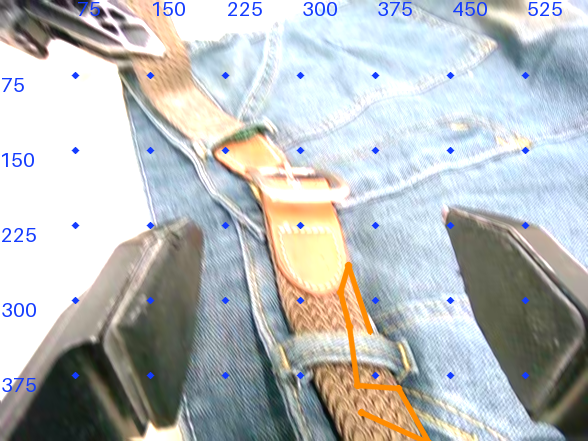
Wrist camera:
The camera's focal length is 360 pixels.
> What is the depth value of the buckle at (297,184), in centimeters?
17.0 centimeters
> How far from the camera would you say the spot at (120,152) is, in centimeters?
22.2 centimeters
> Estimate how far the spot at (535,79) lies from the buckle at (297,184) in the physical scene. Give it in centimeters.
19.6 centimeters
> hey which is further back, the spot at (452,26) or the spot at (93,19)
the spot at (452,26)
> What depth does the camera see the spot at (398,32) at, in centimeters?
29.8 centimeters
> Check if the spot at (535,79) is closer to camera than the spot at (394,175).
no
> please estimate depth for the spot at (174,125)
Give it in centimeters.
21.7 centimeters
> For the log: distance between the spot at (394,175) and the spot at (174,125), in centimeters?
13.0 centimeters
